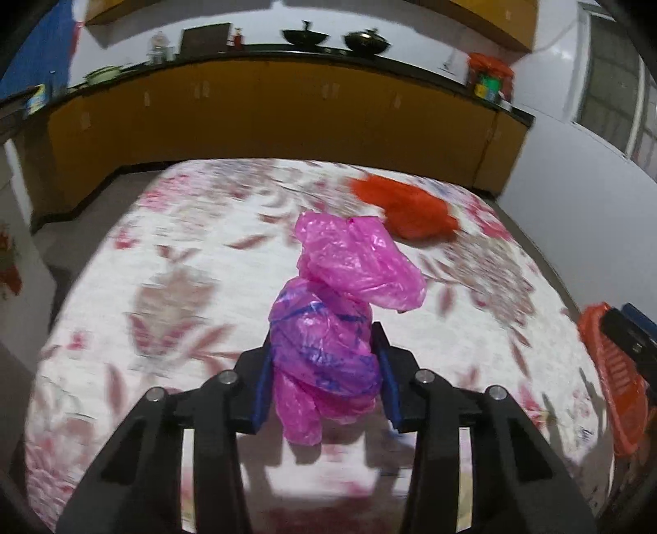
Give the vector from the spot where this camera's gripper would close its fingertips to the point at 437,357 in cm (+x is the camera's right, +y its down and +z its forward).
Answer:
(7.9, 2.9, 3.0)

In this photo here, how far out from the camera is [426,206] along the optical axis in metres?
0.228

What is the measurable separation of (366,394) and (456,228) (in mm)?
245

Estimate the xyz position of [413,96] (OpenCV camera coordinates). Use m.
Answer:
(0.528, -1.049, 1.212)

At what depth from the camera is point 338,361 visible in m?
0.079

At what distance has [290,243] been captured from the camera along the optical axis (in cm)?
22.9

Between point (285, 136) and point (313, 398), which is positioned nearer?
point (313, 398)

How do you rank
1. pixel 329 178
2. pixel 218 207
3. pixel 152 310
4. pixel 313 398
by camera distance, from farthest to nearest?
pixel 329 178 > pixel 218 207 > pixel 152 310 > pixel 313 398

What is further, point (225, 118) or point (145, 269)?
point (225, 118)

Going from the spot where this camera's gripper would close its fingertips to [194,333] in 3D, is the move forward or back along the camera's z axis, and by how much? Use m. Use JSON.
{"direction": "forward", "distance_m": 0.019}

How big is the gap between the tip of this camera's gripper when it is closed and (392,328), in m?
0.066

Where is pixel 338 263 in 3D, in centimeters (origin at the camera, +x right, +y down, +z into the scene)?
(0.4, -0.2, 9.0)

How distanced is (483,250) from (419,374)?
0.859 ft

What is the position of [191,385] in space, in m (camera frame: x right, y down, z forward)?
(-0.082, 0.071, 0.124)

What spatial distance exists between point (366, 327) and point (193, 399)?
6.9 centimetres

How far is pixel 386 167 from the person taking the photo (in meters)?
1.570

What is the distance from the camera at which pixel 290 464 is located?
102 millimetres

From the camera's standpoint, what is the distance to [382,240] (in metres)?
0.097

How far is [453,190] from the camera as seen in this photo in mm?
375

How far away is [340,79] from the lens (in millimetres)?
1144

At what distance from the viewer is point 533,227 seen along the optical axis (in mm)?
1401

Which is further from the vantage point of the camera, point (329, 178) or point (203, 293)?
point (329, 178)

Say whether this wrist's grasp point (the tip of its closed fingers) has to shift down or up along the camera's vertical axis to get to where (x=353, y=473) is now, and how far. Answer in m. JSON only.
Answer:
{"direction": "down", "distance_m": 0.075}

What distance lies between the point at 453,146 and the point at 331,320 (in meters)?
1.835

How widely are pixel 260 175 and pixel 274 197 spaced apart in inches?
2.35

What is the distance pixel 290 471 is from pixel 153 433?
8.8 cm

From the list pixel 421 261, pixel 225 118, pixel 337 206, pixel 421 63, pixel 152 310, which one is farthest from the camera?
pixel 421 63
